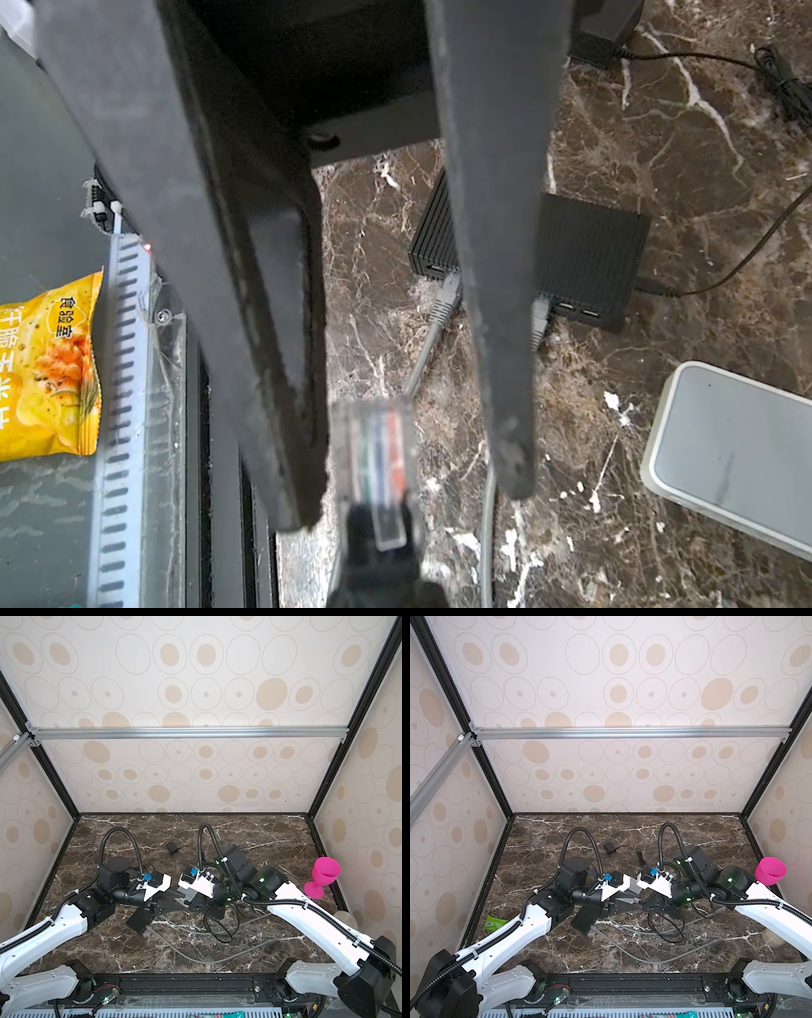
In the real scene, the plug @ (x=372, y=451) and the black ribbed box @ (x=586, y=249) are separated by 280 mm, point to point.
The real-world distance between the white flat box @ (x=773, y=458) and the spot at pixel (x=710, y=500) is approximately 38 mm.
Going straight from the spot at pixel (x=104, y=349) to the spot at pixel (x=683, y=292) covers 408 mm.
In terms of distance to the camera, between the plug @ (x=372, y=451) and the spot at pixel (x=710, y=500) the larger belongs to the spot at pixel (x=710, y=500).
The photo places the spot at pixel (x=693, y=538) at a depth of 284 mm.
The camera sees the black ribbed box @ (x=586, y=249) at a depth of 325 mm.
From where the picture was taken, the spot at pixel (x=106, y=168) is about 71 mm away.
